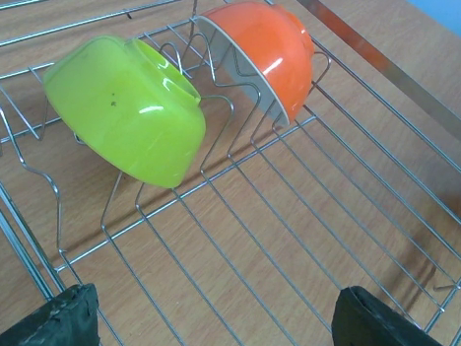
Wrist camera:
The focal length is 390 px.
### Suppose the image is cut down the middle and the two halves trade places. Would the lime-yellow bowl at (x=130, y=104) then sit in the right-hand half?
Yes.

### Suppose a robot must pull the lime-yellow bowl at (x=130, y=104), not push it, so it lines up with the image centre. Which side of the lime-yellow bowl at (x=130, y=104) should the gripper hold, left or right?
Right.

